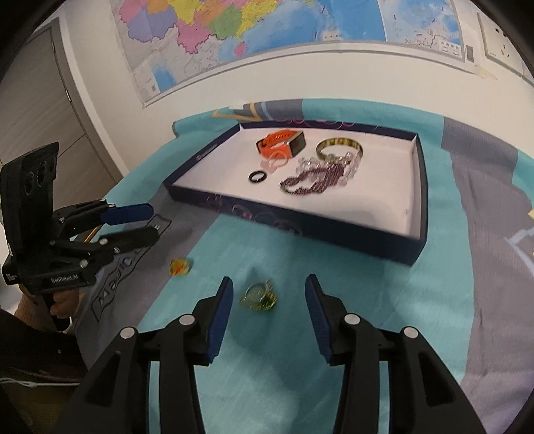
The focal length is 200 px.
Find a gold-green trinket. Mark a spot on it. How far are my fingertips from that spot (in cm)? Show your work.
Where the fingertips would meet: at (269, 287), depth ≈ 12.9 cm
Gold-green trinket: at (258, 297), depth ≈ 14.4 cm
Forward = object depth - fingertip depth = 14.4 - 12.9 = 1.5 cm
Right of the fingertips ≈ -0.8 cm
Down from the fingertips ≈ 1.2 cm
Total distance = √(forward² + right² + down²) = √(1.5² + (-0.8)² + 1.2²) = 2.1 cm
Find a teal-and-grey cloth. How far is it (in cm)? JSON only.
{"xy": [334, 383], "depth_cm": 9.1}
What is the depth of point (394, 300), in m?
0.114
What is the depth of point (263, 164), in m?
0.260
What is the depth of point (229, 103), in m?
0.415
